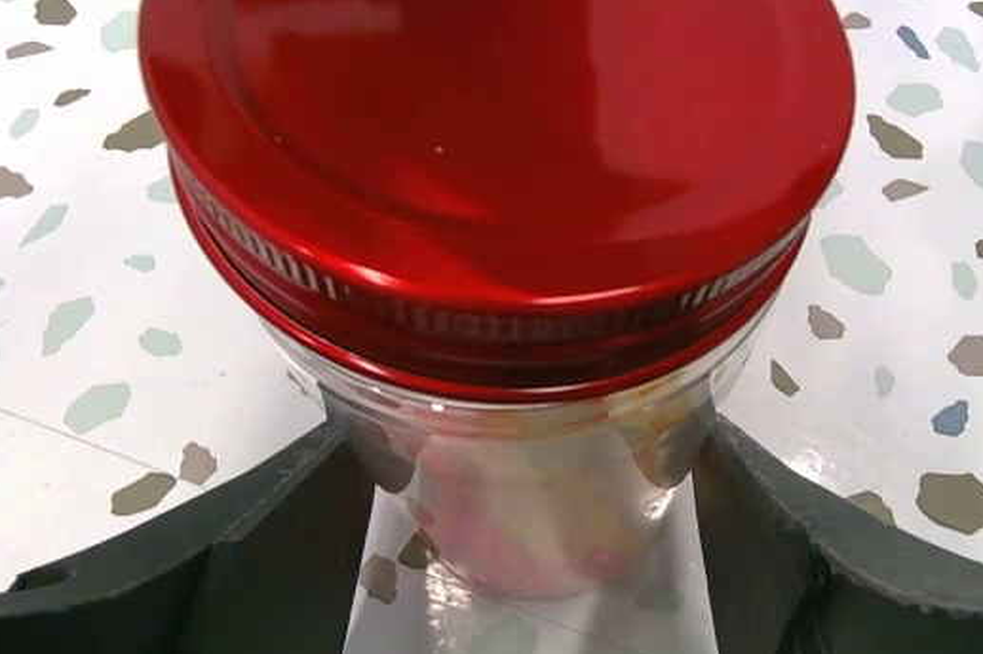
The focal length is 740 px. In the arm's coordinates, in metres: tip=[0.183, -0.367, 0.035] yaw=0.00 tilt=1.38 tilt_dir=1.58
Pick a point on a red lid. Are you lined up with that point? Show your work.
Red lid: at (499, 92)
Spot straight below the gripper: (534, 428)
Gap right in the picture: about 0.003 m
Gap up in the picture: about -0.011 m (as if seen from straight overhead; perspective puts the point's pixel above the landing spot)
Picture right, in the arm's axes = (cos(yaw), sin(yaw)) = (cos(0.00), sin(0.00)) = (1.000, 0.000)
Picture up, in the arm's axes = (-sin(yaw), cos(yaw)) = (0.000, 1.000)
Move = gap right * picture right + gap up * picture up = 0.003 * (1.000, 0.000) + (-0.011) * (0.000, 1.000) = (0.003, -0.011) m
Goal = tip + move = (0.183, -0.367) + (0.003, -0.011) = (0.186, -0.378) m
Distance to move = sqrt(0.003^2 + (-0.011)^2) = 0.011 m
Lined up (within 0.02 m)? 0.011 < 0.02, so yes
